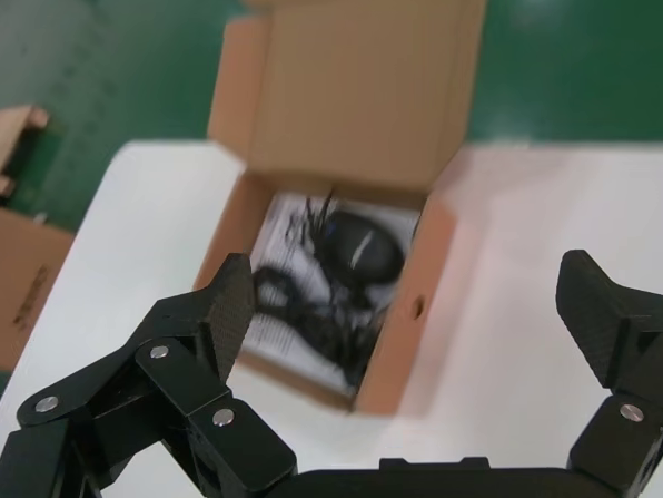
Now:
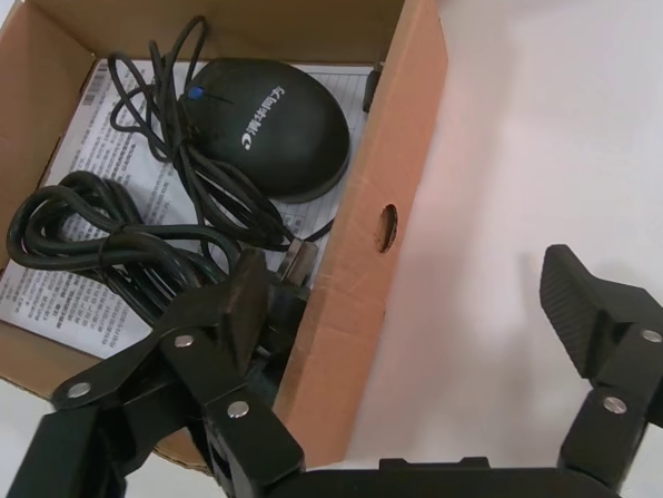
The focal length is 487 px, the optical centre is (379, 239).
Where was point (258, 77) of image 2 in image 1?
[360, 227]
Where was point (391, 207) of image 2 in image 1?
[421, 296]
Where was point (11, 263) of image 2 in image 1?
hidden
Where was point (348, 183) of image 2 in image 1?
[396, 290]
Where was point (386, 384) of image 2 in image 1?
[417, 384]
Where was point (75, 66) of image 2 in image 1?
[263, 201]
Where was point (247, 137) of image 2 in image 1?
[354, 259]
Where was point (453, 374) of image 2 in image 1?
[448, 381]
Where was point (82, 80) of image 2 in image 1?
[265, 207]
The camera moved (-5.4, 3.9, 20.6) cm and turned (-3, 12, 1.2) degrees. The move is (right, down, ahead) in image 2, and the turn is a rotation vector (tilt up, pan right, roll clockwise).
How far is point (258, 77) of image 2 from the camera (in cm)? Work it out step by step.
In image 1: (360, 227)
Lens distortion: small
Without the rotation = (360, 227) rotated by (3, -12, -1.2) degrees = (255, 202)
Parallax in y = 202 - 77 = 125 px
Pixels from centre = 202 - 239 = -37 px
Depth = (focal length * move down - pixels from centre * move ahead) / parallax = (487 * 3.9 - (-37) * 20.6) / 125 = (1899.3 - (-762.2)) / 125 = 2661.5 / 125 = 21.3 cm
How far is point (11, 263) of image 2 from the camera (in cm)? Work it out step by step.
In image 1: hidden, so can't triangulate
Depth by eye: about 27.6 cm
